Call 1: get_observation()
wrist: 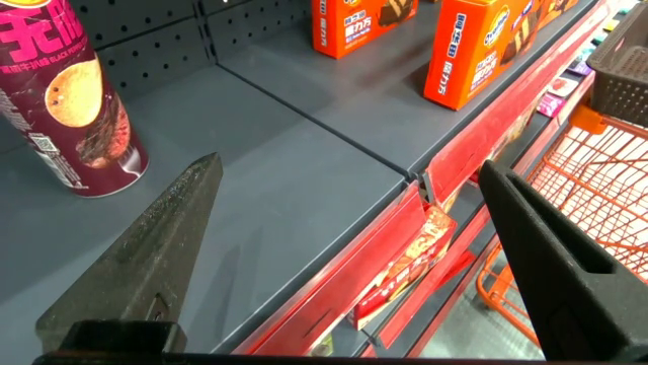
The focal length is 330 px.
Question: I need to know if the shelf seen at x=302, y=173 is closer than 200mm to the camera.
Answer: no

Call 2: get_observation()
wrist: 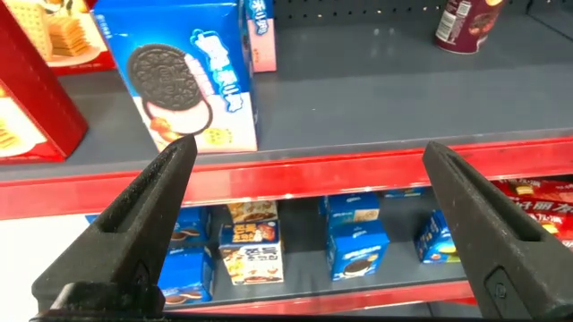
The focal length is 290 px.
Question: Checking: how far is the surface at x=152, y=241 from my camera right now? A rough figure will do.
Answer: roughly 86mm

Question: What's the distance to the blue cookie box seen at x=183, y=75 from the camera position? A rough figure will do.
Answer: roughly 226mm

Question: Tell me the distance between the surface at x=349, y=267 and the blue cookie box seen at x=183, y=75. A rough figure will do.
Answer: roughly 476mm

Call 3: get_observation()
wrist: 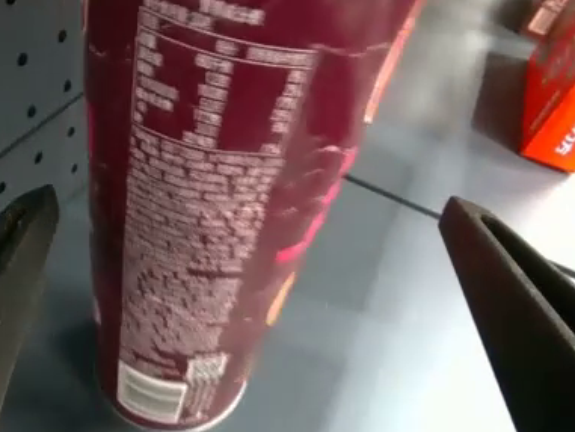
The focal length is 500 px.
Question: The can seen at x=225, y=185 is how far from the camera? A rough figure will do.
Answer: roughly 99mm

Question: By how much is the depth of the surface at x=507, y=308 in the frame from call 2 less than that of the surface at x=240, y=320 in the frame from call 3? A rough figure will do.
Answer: 62mm

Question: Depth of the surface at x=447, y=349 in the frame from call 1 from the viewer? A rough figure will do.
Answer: roughly 964mm

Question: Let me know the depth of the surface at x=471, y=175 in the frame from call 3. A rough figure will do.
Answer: roughly 369mm

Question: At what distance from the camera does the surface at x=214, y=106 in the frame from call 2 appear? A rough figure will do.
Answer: roughly 248mm

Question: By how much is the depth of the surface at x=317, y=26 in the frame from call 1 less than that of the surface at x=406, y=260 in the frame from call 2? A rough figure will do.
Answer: 243mm

